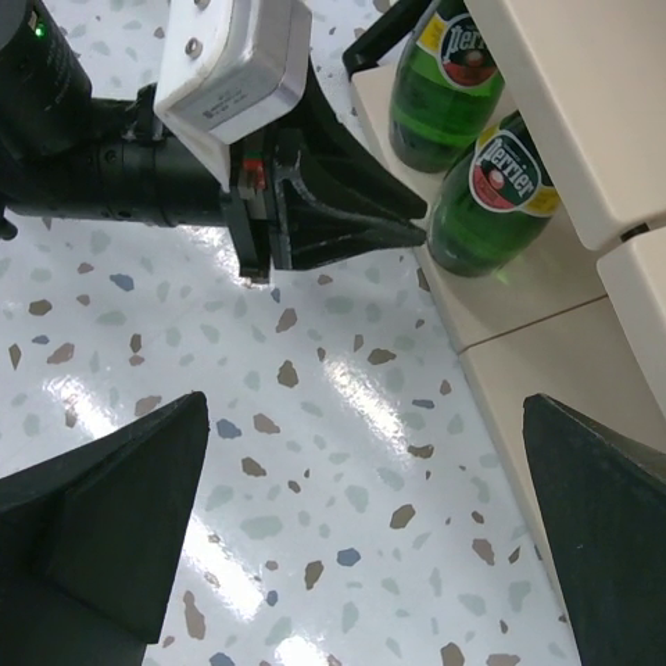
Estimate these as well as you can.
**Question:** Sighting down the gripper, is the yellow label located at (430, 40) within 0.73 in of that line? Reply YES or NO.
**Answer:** NO

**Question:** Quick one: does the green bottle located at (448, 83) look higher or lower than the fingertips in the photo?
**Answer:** higher

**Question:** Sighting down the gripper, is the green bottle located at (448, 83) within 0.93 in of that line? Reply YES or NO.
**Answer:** NO

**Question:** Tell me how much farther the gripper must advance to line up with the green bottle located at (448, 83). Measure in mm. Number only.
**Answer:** 233

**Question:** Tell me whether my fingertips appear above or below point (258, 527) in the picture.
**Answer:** above

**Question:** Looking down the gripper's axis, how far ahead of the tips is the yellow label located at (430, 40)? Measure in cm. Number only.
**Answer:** 24.0

